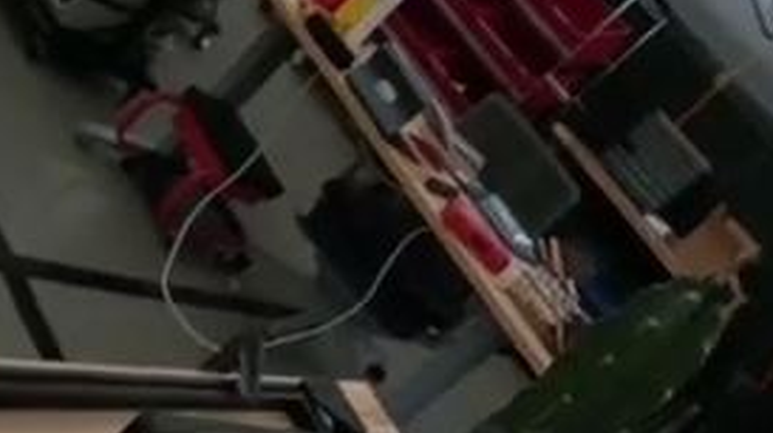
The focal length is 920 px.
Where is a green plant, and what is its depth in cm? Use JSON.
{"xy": [632, 360], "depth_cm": 51.0}
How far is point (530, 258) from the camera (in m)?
2.533
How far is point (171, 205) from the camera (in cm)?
290.7
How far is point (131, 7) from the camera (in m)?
3.147
